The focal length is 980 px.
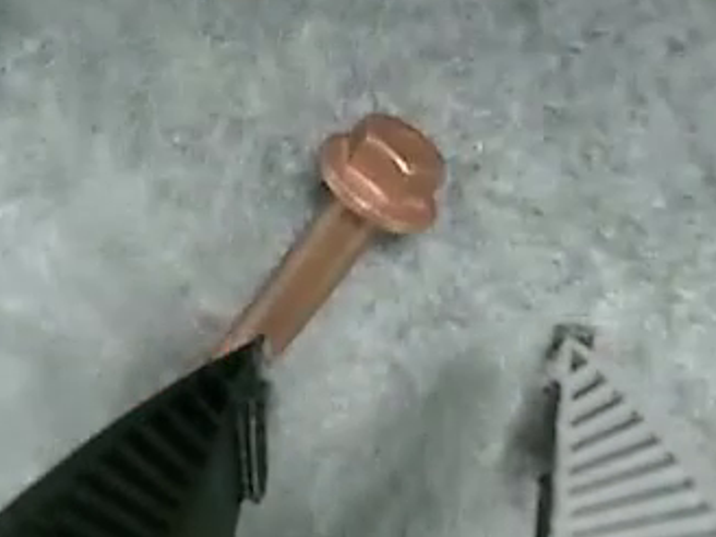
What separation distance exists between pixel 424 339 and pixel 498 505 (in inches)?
1.43

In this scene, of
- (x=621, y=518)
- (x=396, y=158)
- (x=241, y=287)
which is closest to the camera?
(x=621, y=518)

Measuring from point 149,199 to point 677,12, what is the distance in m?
0.090

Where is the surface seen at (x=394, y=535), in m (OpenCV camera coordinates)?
(0.007, 0.051, 0.191)

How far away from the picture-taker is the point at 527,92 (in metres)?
0.156

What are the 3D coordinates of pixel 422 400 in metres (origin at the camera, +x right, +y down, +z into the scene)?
(0.012, 0.024, 0.179)

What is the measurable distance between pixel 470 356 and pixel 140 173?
6.6 centimetres

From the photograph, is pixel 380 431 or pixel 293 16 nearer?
pixel 293 16

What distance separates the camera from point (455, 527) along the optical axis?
18.9cm

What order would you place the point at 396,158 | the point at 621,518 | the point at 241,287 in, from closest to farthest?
the point at 621,518 → the point at 396,158 → the point at 241,287

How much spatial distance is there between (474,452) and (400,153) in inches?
2.41

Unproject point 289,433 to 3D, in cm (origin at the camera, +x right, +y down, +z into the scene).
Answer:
(-1.3, 3.1, 18.5)

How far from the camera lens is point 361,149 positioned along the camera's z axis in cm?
15.3

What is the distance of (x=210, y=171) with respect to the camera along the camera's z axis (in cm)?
16.6

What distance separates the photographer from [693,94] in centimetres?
15.4

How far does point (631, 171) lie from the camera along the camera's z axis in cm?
15.9

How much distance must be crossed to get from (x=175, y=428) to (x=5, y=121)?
0.077 m

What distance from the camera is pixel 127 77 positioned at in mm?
161

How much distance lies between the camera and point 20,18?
0.522 ft

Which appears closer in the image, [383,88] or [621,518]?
[621,518]

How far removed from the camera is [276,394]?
18.2cm

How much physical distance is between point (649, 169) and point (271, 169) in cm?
6.1

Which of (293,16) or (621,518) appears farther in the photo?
(293,16)
